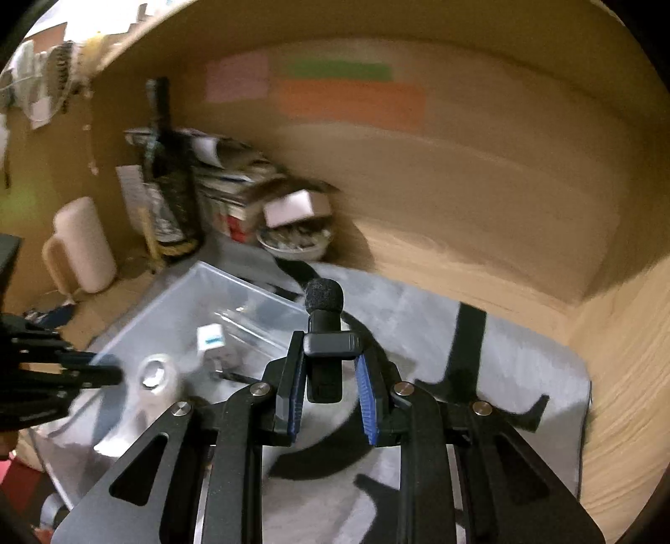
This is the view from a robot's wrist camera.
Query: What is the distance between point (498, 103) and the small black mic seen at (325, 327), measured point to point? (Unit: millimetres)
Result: 316 mm
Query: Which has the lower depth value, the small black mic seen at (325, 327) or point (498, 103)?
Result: The small black mic seen at (325, 327)
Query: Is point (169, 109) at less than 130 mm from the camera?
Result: No
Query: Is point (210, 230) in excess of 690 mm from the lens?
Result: No
